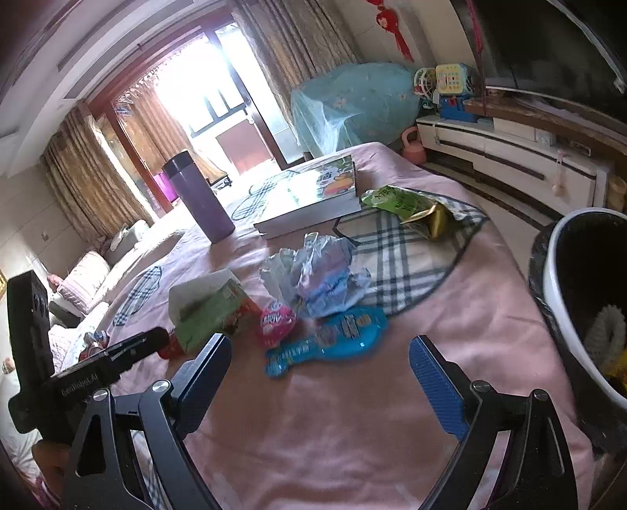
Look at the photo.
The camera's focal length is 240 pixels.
[INFO] the point at [510, 165] camera depth: 74.2 centimeters
[INFO] the point at [510, 363] camera distance: 10.7 centimeters
[INFO] depth reading for the point at [362, 119]: 125.7 centimeters
